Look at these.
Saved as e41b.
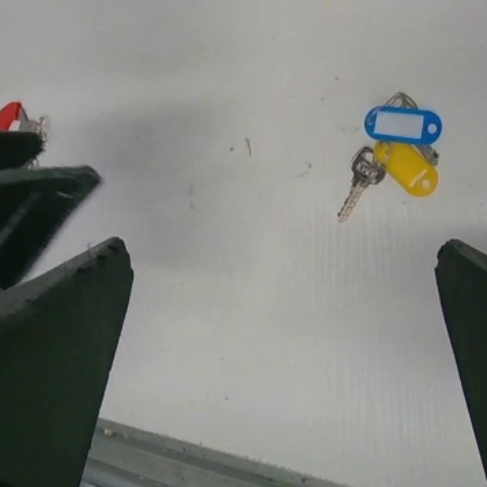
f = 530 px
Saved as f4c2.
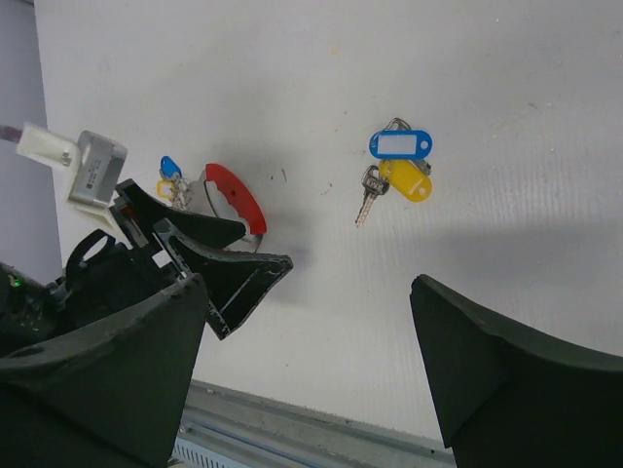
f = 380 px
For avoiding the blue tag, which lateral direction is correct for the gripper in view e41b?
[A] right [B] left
[B] left
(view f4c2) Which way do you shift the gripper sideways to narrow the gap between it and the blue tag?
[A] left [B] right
[B] right
